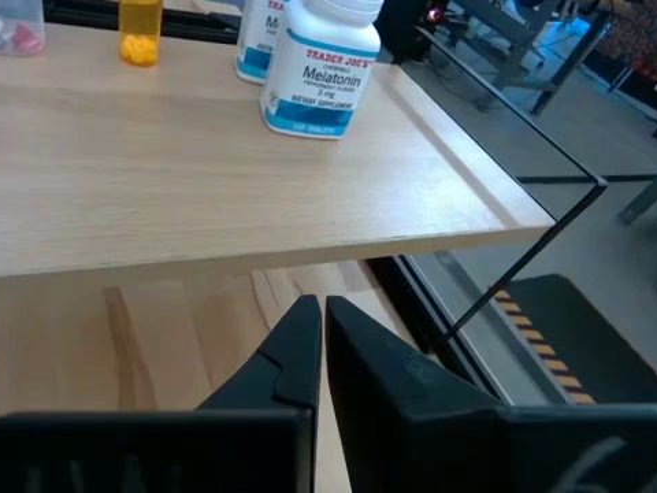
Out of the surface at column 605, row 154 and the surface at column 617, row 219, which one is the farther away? The surface at column 605, row 154.
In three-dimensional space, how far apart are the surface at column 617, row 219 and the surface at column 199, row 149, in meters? ~2.91 m.
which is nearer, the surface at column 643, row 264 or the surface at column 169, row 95 The surface at column 169, row 95.
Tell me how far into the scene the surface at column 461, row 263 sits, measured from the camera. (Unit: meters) ~1.77 m.
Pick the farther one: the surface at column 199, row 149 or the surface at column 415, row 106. The surface at column 415, row 106.
